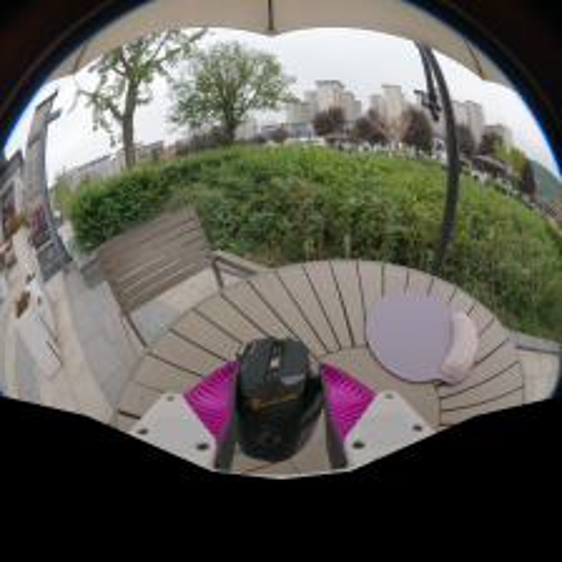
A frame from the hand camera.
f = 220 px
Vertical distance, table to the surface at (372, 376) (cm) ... 0
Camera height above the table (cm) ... 30
